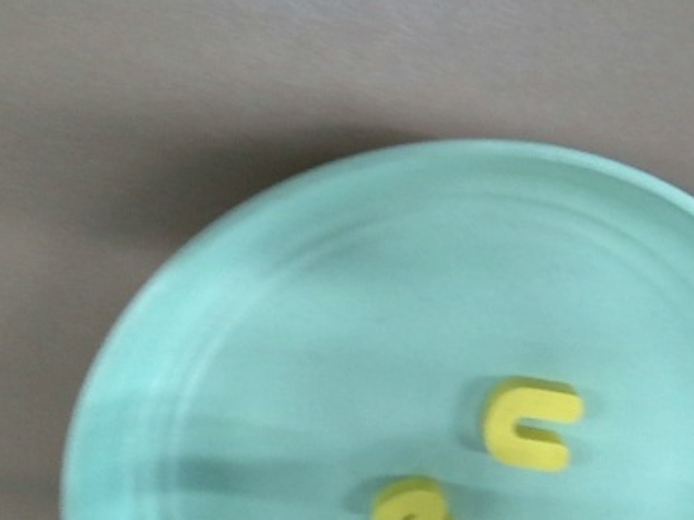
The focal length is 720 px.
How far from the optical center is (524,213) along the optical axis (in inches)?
6.77

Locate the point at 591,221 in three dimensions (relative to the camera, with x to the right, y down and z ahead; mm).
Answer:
(59, -9, 170)

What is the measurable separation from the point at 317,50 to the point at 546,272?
0.08 m

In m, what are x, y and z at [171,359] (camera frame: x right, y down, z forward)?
(-0.043, 0.025, 0.178)

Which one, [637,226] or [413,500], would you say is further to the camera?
[413,500]

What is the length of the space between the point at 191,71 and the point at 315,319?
0.219 ft

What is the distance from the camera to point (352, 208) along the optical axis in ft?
0.55

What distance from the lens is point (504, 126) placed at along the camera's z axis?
176 millimetres

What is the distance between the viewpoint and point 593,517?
196 mm

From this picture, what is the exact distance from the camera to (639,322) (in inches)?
7.11

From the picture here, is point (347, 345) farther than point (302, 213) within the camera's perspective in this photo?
Yes

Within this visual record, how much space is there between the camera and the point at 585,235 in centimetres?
17.3

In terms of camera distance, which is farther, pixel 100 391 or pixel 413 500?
pixel 413 500

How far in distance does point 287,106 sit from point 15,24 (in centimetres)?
6.5

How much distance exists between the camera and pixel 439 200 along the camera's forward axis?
17.1cm

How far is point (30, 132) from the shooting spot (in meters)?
0.18

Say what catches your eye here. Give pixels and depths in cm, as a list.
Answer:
- green plate [611, 291]: 17.9 cm
